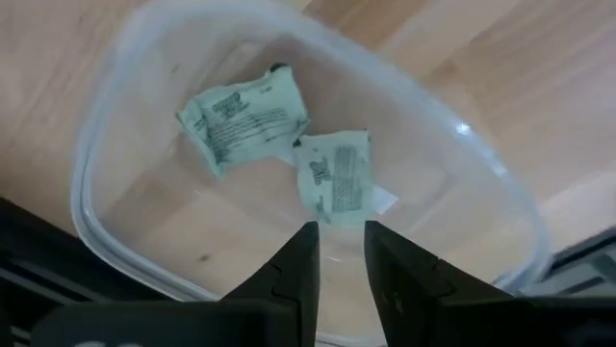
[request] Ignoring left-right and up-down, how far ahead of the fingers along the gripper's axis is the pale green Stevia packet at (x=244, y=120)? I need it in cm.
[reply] Around 1.5 centimeters forward.
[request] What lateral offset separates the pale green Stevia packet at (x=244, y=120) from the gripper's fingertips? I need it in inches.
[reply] Something like 1.3 inches left.
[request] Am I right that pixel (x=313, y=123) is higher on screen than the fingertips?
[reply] Yes.
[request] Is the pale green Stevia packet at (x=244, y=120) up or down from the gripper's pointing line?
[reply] It's up.
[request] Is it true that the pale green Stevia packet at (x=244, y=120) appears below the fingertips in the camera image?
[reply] No.
